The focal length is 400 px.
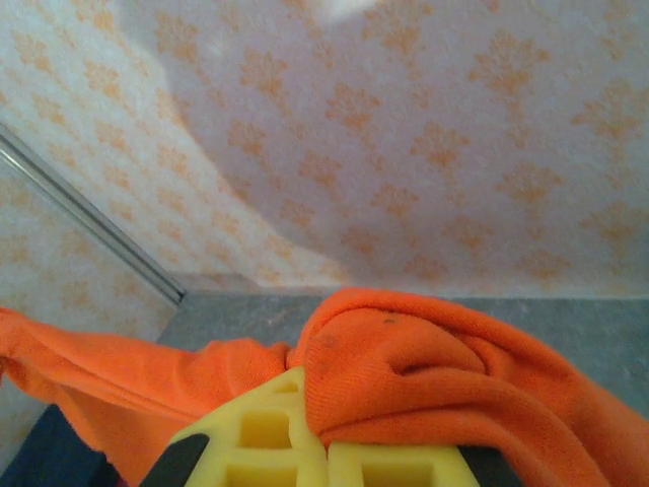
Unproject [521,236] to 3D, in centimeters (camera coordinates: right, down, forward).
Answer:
(21.4, -0.4, 43.7)

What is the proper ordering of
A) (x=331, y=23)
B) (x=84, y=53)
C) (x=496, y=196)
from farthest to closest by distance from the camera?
(x=84, y=53), (x=496, y=196), (x=331, y=23)

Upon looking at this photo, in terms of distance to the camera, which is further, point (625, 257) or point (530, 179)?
point (625, 257)

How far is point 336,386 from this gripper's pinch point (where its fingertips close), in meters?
0.029

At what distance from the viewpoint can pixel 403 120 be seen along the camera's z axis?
1.247 ft

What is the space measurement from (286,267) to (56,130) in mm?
400

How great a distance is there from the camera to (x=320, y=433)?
0.063m

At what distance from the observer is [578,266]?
0.440 m

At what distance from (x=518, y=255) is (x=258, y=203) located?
34.0 cm

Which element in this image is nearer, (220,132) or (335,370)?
(335,370)

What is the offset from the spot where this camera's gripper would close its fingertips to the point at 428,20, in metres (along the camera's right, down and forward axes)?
(0.078, -0.207, 0.214)

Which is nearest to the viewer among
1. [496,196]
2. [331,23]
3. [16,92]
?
[331,23]

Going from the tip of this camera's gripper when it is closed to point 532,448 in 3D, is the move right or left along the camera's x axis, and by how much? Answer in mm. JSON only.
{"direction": "right", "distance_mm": 35}

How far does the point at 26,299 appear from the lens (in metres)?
0.649

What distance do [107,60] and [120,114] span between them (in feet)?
0.252

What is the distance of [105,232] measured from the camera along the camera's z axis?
745 mm

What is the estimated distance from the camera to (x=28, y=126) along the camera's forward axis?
1.957ft

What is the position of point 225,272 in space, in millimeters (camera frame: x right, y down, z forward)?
(-193, 60, 742)

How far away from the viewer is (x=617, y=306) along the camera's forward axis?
1.394ft

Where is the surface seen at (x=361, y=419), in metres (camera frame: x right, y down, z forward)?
(0.005, 0.029, 0.065)

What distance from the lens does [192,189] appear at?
580mm

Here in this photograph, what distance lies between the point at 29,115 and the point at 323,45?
48.9 centimetres

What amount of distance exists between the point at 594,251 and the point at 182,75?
1.581 ft

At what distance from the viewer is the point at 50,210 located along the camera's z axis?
0.684 metres

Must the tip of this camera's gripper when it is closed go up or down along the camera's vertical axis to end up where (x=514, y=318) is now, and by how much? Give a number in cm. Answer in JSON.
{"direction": "down", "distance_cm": 5.7}

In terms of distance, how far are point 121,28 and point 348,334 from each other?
46.6 cm
